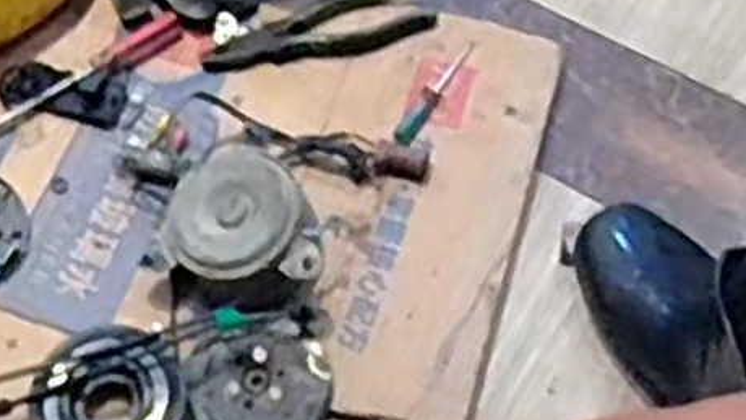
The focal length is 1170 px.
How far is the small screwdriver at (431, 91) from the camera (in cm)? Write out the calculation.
Edges: (472, 42), (400, 145)
Actual span across the view ≈ 10.4 cm
Span in pixels = √((472 - 400)² + (145 - 42)²) = 126 px
Depth = focal length · actual span / span in pixels = 1170 · 10.4 / 126 = 96.6 cm
